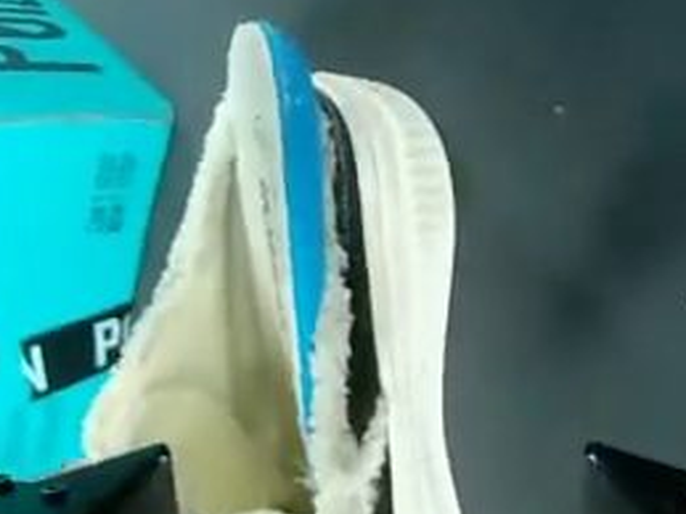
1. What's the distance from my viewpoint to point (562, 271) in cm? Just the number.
15.9
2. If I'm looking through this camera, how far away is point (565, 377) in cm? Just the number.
16.1
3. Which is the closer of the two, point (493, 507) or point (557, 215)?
point (557, 215)
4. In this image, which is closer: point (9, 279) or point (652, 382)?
point (652, 382)
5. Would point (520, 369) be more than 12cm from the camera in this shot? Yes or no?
yes
